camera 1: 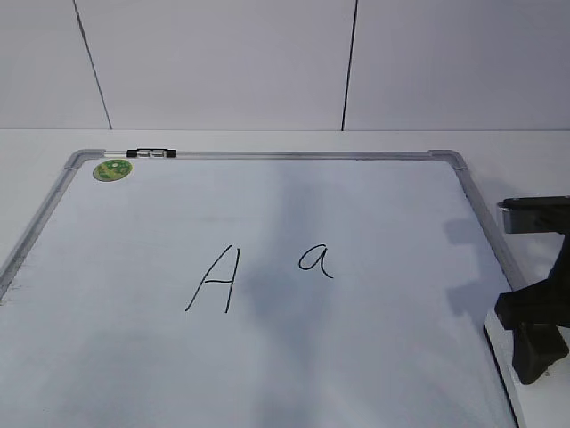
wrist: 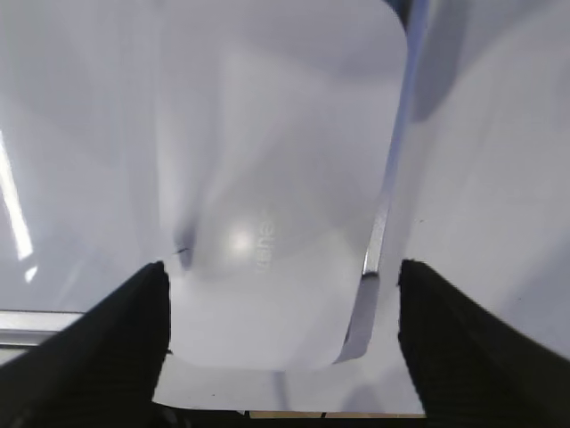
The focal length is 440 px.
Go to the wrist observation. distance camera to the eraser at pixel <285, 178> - 12.1 centimeters.
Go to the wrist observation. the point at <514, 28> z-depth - 14.0 centimeters.
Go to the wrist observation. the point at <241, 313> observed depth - 14.5 centimeters.
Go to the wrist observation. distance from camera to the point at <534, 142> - 15.9 centimeters.
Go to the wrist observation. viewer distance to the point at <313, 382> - 22.3 centimeters.
